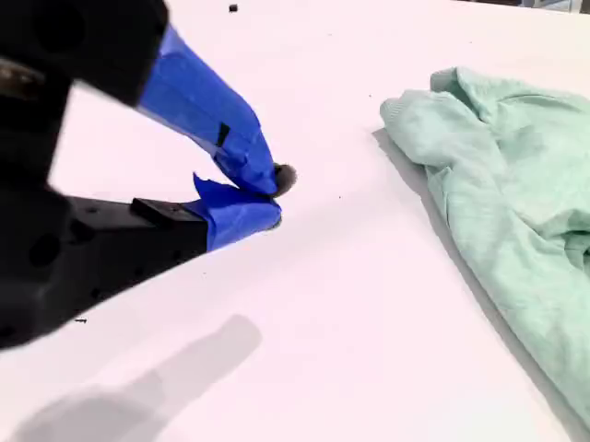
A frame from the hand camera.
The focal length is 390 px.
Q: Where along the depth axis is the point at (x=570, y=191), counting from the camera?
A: The camera is 0.164 metres from the point at (x=570, y=191).
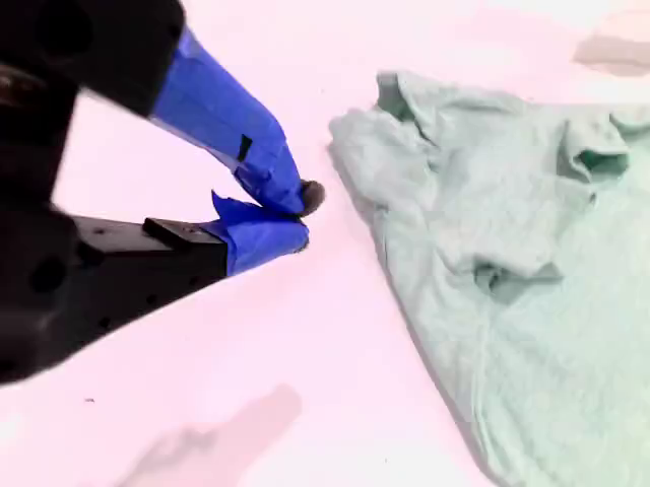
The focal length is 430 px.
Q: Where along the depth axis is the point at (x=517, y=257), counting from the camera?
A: The camera is 0.186 metres from the point at (x=517, y=257).
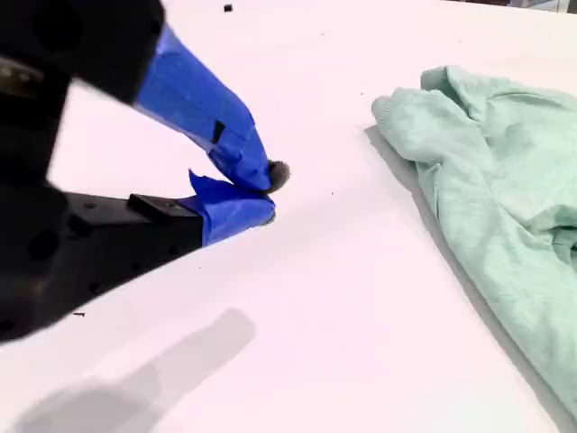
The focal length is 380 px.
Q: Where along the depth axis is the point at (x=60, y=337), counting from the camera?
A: The camera is 0.143 metres from the point at (x=60, y=337).
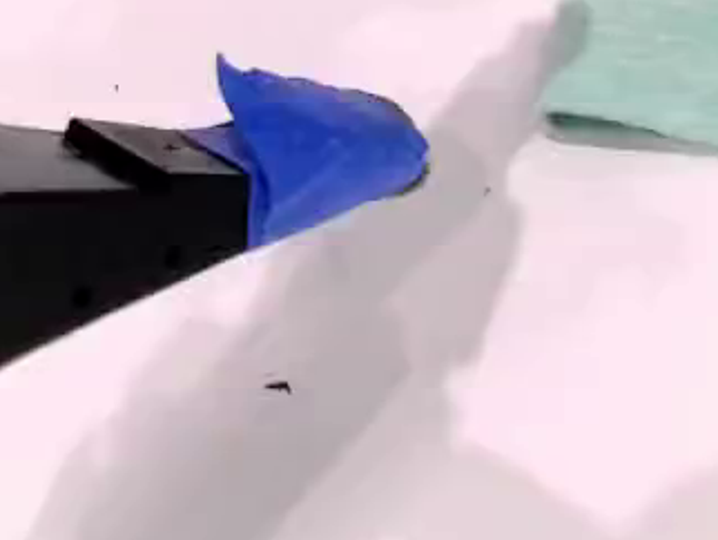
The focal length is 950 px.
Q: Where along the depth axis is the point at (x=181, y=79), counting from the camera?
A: The camera is 0.234 metres from the point at (x=181, y=79).
